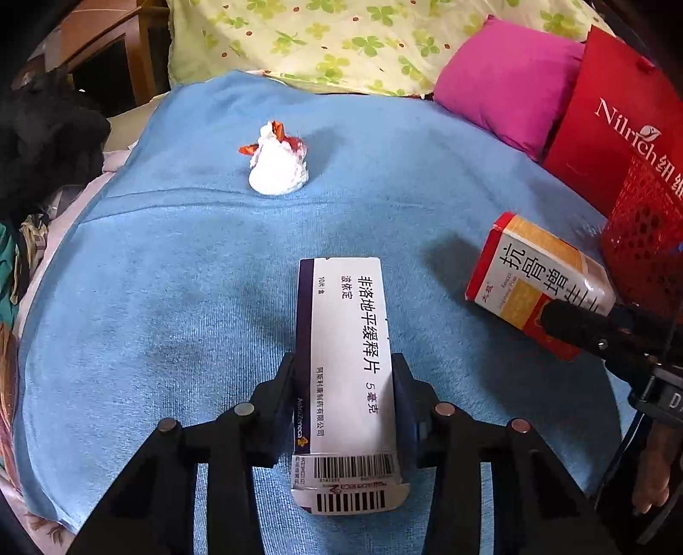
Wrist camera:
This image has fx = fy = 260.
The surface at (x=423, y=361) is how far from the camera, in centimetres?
13 cm
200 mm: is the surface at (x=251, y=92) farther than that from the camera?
Yes
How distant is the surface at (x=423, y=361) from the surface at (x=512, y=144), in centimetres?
47 cm
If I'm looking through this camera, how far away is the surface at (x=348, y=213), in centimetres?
20 cm
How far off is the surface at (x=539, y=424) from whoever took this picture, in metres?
0.10 m
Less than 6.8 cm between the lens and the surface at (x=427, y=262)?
No
